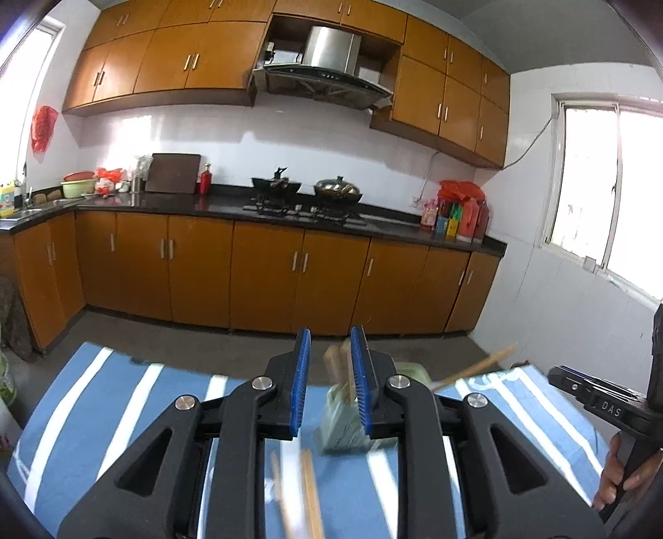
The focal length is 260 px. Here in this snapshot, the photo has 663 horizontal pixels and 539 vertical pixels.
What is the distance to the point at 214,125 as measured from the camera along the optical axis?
1469mm

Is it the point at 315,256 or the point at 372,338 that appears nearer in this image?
the point at 315,256

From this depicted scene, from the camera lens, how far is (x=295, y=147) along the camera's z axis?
1.661 m

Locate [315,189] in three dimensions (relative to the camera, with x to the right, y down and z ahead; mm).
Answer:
(-95, -493, 1527)

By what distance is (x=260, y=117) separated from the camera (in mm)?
1527

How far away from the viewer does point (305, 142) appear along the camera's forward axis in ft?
5.460

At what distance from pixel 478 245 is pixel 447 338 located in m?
0.785

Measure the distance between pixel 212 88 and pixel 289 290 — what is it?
1.292m

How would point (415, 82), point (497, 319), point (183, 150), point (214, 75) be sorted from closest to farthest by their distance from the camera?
point (214, 75) → point (415, 82) → point (183, 150) → point (497, 319)

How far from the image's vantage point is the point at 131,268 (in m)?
1.158

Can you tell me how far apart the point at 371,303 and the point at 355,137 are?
47.16 inches

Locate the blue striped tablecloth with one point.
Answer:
(123, 398)

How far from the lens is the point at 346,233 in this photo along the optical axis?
1376 mm

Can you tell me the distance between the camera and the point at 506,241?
1660 millimetres

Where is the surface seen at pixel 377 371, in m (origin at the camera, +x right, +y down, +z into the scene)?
(0.018, 0.039, 0.092)

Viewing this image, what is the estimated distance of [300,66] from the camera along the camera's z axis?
1072 mm

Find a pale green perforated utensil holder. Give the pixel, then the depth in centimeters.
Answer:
[351, 427], 28.2 centimeters

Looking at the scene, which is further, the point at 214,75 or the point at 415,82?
the point at 415,82

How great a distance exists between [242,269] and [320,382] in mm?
732
